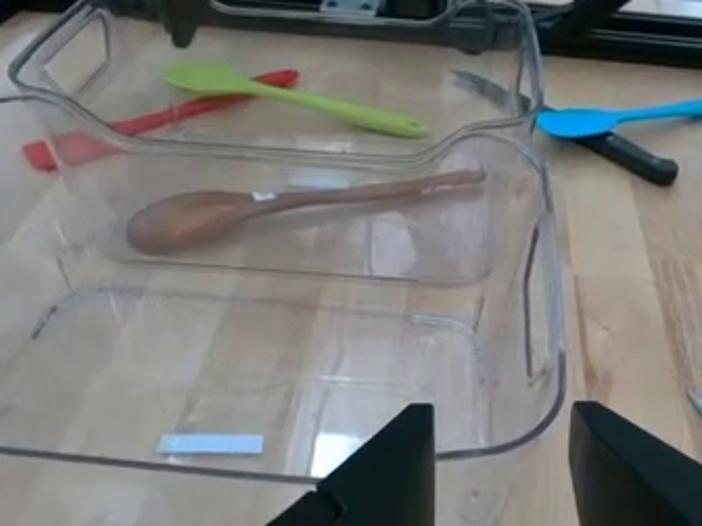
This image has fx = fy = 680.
(1) quick one: does the wooden spoon located at column 191, row 218 move right or left to get to the green spatula located at column 395, row 124?
a. right
b. left
Solution: a
(2) I need the gripper to get away from the green spatula located at column 395, row 124. In the image, should it go down or up?
a. up
b. down
Solution: b
(3) On screen, must the green spatula located at column 395, row 124 move down or up to reach the wooden spoon located at column 191, row 218?
a. down
b. up
Solution: a
